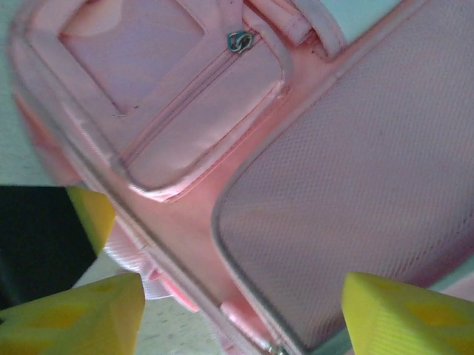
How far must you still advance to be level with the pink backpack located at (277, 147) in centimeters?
6.6
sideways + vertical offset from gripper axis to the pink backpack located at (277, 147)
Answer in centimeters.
right: 1.7; up: 2.4
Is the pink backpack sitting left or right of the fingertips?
right
